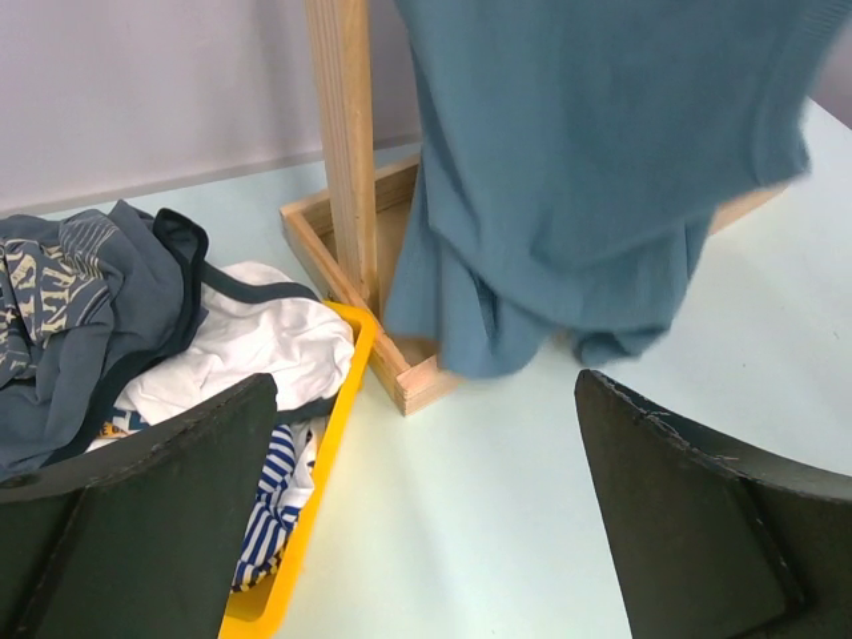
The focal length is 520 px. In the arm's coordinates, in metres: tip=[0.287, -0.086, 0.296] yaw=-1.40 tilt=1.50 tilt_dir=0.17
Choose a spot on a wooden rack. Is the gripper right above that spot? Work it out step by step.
Wooden rack: at (344, 232)
Going straight down, the gripper lands at: (411, 575)
Offset right in the image ≈ -0.060 m
Offset up in the image ≈ 0.230 m
Image right, in the arm's axes = (cos(yaw), sin(yaw)) = (cos(-1.40), sin(-1.40)) = (0.170, -0.985)
Image up, in the arm's axes = (-sin(yaw), cos(yaw)) = (0.985, 0.170)
Move = offset right * image right + offset up * image up = -0.060 * (0.170, -0.985) + 0.230 * (0.985, 0.170) = (0.216, 0.098) m
New position = tip + move = (0.287, -0.086) + (0.216, 0.098) = (0.503, 0.012) m
Distance to move = sqrt(0.216^2 + 0.098^2) = 0.237 m
Lined up (within 0.02 m)? 0.237 >= 0.02, so no
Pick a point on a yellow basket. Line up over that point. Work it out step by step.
Yellow basket: at (256, 611)
Going straight down, the gripper lands at: (411, 575)
Offset right in the image ≈ -0.095 m
Offset up in the image ≈ -0.031 m
Image right, in the arm's axes = (cos(yaw), sin(yaw)) = (cos(-1.40), sin(-1.40)) = (0.170, -0.985)
Image up, in the arm's axes = (-sin(yaw), cos(yaw)) = (0.985, 0.170)
Move = offset right * image right + offset up * image up = -0.095 * (0.170, -0.985) + (-0.031) * (0.985, 0.170) = (-0.047, 0.088) m
New position = tip + move = (0.287, -0.086) + (-0.047, 0.088) = (0.240, 0.002) m
Distance to move = sqrt((-0.047)^2 + 0.088^2) = 0.100 m
Already lined up (within 0.02 m)? 0.100 >= 0.02, so no
